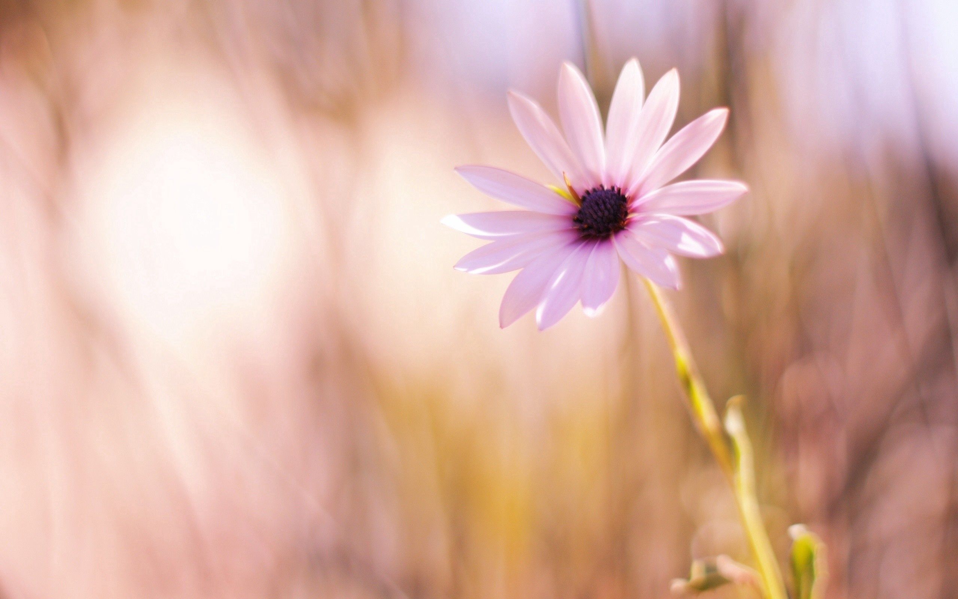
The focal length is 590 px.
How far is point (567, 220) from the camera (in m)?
0.124
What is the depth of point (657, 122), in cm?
10.5
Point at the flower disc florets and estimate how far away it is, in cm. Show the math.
Pixel: (601, 213)
Opposite edges: (580, 232), (624, 194)
Span in pixels = sqrt((624 - 580)^2 + (232 - 194)^2) = 58 px
Actual span: about 1.2 cm
Distance from the camera = focal length * actual span / span in pixels = 590 * 1.2 / 58 = 12.2 cm
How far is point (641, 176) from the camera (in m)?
0.111
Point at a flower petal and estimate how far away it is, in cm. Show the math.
Pixel: (623, 122)
Opposite edges: (613, 185), (633, 58)
Span in pixels = sqrt((633 - 613)^2 + (185 - 58)^2) = 129 px
Actual span: about 2.3 cm
Distance from the camera = focal length * actual span / span in pixels = 590 * 2.3 / 129 = 10.5 cm
